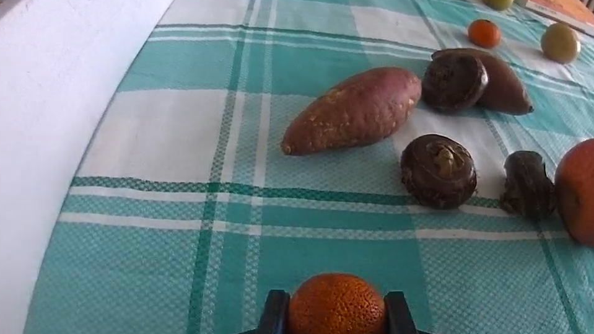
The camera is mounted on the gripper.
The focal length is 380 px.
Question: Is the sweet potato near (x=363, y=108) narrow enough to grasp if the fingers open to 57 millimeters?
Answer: Yes

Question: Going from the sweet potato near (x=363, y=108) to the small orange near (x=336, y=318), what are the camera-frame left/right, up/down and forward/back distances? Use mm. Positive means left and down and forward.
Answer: [15, 81, -92]

